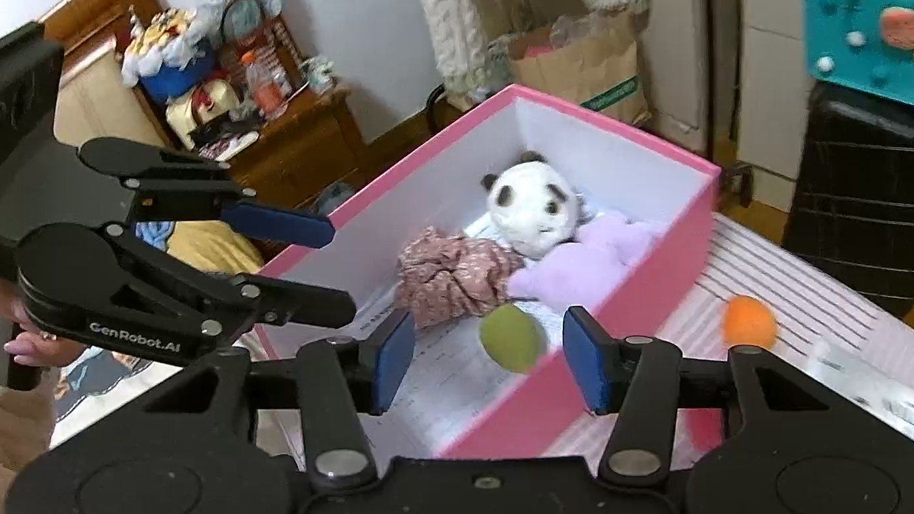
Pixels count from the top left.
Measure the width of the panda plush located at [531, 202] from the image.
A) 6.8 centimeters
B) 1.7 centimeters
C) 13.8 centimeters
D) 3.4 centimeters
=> A) 6.8 centimeters
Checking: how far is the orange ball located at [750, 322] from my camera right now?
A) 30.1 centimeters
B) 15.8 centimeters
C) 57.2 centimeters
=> A) 30.1 centimeters
